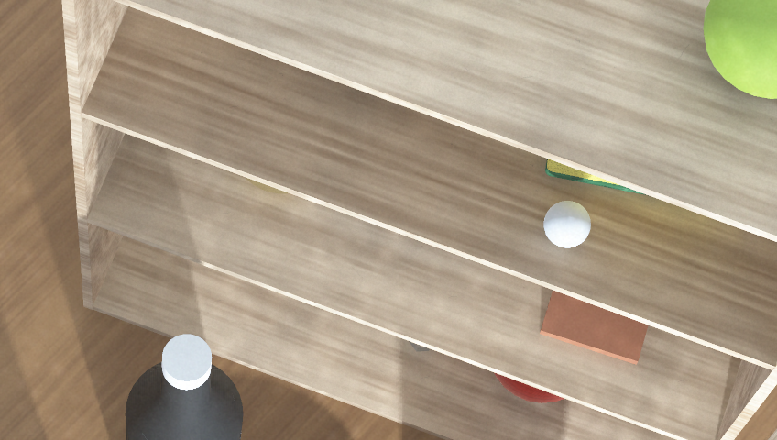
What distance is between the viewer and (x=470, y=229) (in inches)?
58.61

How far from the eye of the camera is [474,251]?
1.484 meters

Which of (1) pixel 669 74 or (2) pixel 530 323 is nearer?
(1) pixel 669 74

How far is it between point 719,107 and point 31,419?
659 millimetres

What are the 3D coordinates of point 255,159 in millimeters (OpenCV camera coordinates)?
(-80, -37, 1493)

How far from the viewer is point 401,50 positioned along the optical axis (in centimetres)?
133.4

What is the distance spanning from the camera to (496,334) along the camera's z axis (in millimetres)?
1652

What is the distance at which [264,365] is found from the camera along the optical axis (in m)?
1.813

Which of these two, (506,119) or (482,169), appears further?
(482,169)

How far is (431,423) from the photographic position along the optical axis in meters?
1.808

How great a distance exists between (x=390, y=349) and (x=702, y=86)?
538 mm

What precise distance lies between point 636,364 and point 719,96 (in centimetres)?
35.1

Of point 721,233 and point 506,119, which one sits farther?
point 721,233

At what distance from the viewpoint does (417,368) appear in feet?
5.980

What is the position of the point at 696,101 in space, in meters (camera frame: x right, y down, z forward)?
(0.166, -0.064, 1.339)

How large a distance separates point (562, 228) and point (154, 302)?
0.452 meters

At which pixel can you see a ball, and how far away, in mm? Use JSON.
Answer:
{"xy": [567, 224], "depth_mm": 1466}

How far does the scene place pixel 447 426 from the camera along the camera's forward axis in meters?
1.809
